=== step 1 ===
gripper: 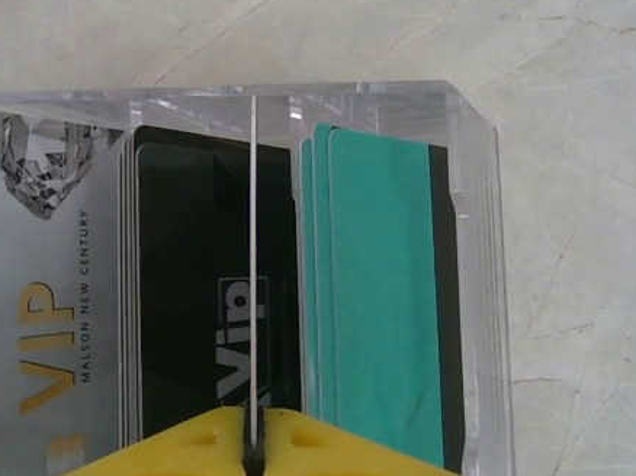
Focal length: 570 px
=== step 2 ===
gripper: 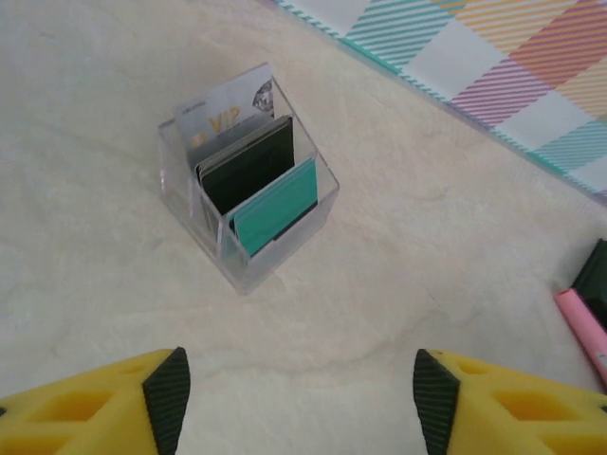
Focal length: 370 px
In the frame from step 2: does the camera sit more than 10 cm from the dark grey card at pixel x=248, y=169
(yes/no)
yes
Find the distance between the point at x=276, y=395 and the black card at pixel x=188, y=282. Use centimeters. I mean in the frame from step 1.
2.9 cm
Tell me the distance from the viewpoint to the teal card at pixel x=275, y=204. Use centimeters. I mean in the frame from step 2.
26.5 cm
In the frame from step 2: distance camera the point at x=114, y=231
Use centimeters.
25.2 cm
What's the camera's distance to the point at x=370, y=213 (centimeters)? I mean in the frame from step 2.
36.3 cm
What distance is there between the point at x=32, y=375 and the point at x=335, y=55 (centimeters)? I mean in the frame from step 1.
11.9 cm
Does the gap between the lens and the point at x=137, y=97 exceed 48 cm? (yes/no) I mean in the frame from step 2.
no
